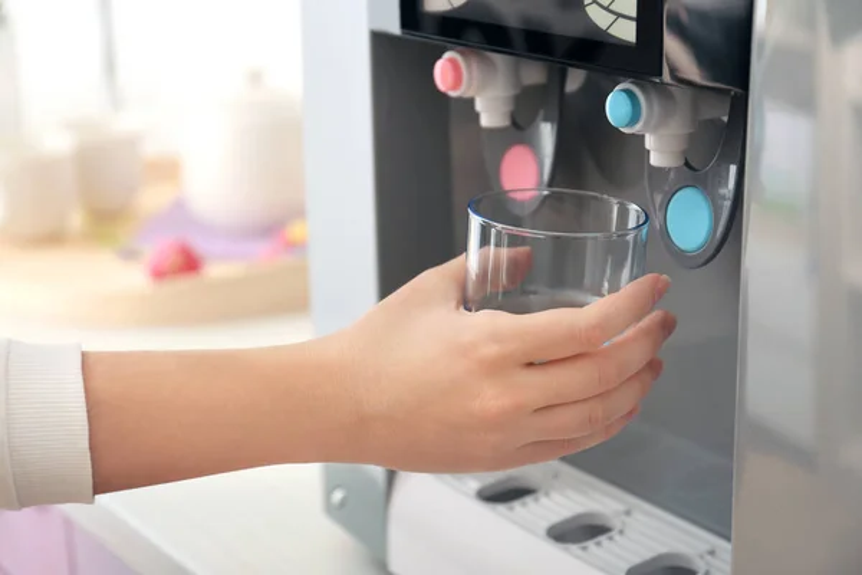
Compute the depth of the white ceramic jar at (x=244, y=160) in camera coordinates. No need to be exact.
1.7 m

